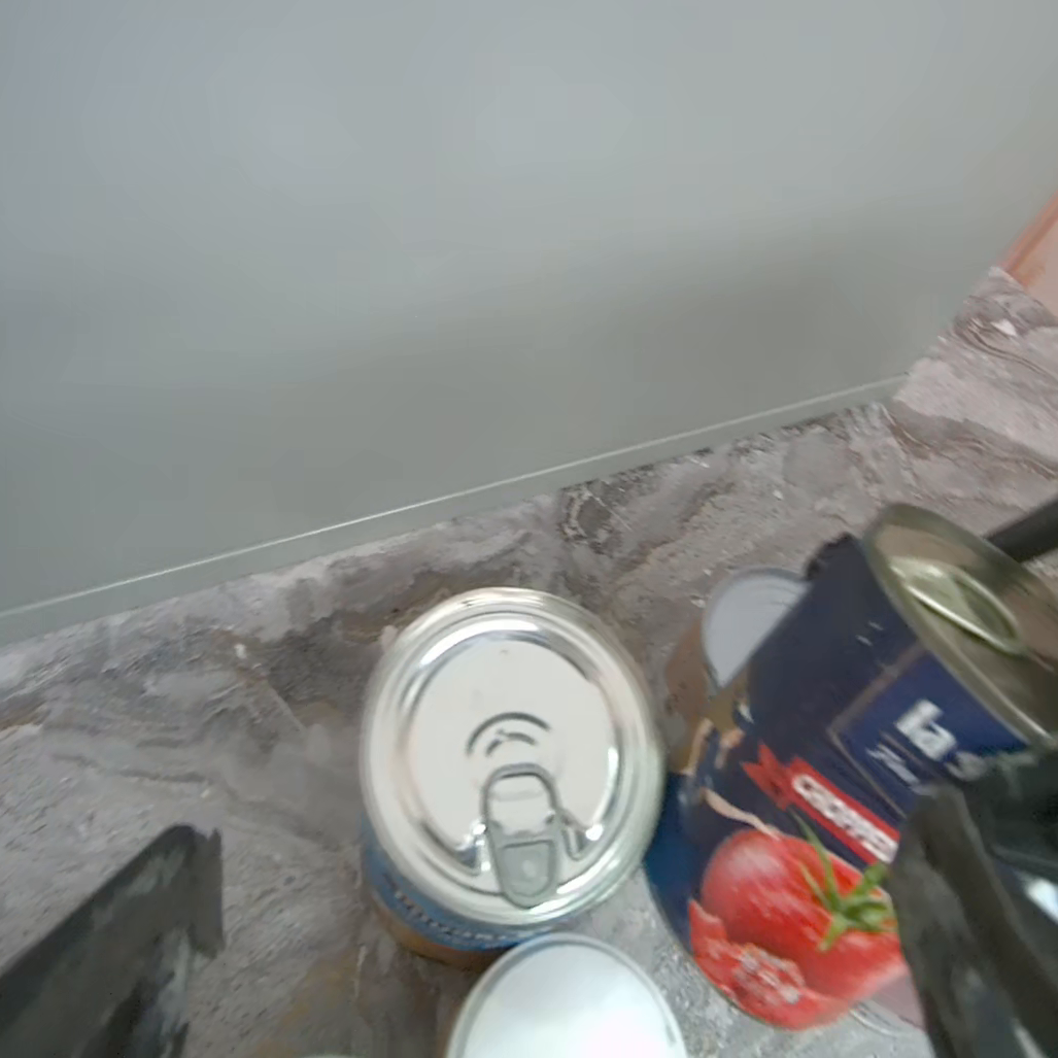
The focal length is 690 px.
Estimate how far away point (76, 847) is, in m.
0.248
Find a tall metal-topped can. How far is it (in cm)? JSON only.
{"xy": [928, 664], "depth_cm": 13.1}
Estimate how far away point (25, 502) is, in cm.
23.6
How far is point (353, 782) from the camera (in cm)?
27.8
